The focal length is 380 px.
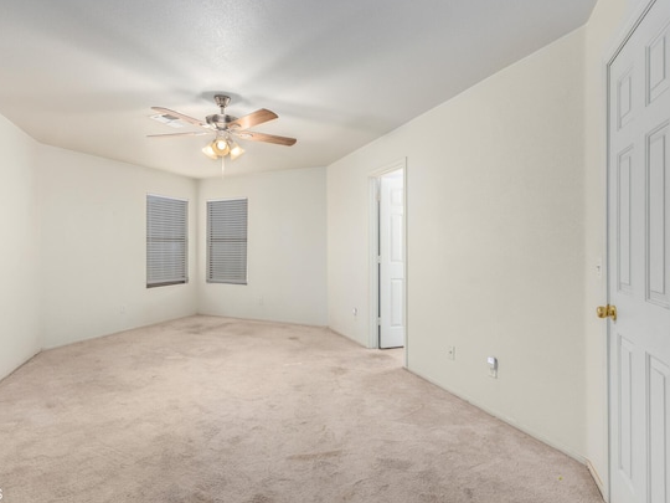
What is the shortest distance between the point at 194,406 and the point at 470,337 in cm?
221

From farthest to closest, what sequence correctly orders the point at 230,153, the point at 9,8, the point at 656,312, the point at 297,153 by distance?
1. the point at 297,153
2. the point at 230,153
3. the point at 9,8
4. the point at 656,312

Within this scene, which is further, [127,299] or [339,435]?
[127,299]

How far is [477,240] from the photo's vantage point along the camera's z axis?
2.98 metres

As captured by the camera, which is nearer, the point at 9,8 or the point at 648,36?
the point at 648,36

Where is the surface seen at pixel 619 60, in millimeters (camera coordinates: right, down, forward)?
(1247, -841, 1767)

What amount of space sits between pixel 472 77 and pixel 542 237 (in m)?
1.27

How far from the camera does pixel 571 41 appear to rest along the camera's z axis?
2.27 m

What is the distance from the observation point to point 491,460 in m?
2.24

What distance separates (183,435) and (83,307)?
11.0 feet

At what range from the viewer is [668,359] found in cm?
132

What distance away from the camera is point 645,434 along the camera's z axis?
151cm

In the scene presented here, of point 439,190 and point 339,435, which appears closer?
point 339,435

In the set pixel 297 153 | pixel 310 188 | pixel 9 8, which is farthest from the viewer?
pixel 310 188

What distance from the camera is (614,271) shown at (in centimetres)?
183

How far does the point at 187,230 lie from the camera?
654 centimetres

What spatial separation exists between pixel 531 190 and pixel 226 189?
510 cm

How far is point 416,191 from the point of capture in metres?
3.69

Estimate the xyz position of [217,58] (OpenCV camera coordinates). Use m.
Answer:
(-0.76, -1.24, 2.41)

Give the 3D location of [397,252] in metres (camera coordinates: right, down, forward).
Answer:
(0.76, 0.01, 4.73)

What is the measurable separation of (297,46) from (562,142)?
1.66 m

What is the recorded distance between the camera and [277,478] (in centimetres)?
199

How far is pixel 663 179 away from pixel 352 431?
2.10 m
